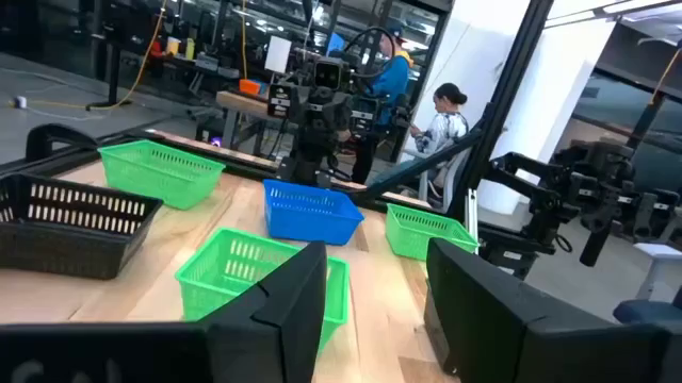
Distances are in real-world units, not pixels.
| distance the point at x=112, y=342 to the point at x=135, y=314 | 0.333 m |
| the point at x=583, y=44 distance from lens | 3.909 m |
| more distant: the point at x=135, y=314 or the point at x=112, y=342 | the point at x=135, y=314 |
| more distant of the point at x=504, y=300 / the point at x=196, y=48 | the point at x=196, y=48 |
